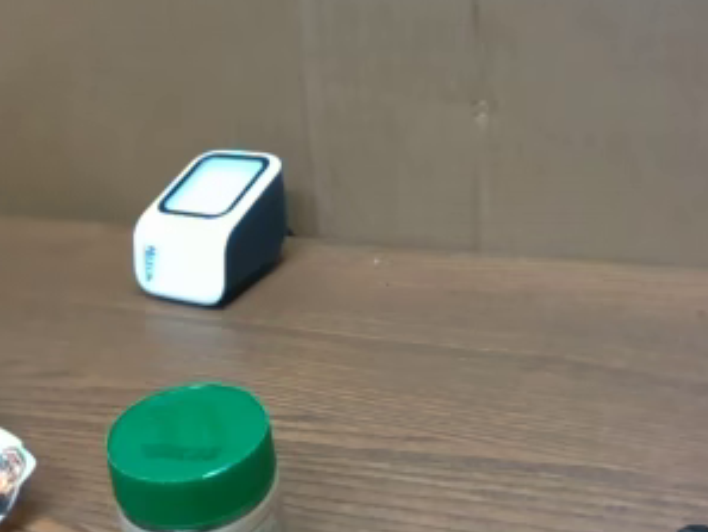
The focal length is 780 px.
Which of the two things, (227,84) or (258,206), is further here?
(227,84)

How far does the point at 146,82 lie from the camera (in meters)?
0.72

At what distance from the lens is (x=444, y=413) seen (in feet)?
1.47

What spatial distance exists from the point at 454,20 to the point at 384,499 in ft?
1.22

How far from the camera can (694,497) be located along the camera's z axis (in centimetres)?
37.5

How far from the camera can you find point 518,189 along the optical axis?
2.051ft

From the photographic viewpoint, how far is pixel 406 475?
1.313 ft

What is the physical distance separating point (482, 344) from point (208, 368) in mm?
182

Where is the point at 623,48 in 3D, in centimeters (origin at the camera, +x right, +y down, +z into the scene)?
(18.7, -15.2, 56.0)

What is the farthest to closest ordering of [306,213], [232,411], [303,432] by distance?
[306,213] > [303,432] > [232,411]

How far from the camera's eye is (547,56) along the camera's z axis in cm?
58.0

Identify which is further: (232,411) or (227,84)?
(227,84)

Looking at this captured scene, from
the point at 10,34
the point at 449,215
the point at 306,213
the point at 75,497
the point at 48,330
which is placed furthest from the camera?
the point at 10,34

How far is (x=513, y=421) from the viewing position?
0.44 metres

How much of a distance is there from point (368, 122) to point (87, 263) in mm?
287

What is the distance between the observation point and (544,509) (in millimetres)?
373

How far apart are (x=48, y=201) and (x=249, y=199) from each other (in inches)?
13.78

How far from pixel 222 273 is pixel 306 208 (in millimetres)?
149

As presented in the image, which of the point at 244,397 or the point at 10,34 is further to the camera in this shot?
the point at 10,34

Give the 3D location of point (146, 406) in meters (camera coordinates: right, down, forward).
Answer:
(-0.088, 0.060, 0.321)

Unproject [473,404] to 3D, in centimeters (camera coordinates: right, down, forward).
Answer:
(6.8, 8.1, 45.5)

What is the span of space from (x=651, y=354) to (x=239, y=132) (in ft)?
1.30

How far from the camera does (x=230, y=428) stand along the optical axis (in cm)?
30.4
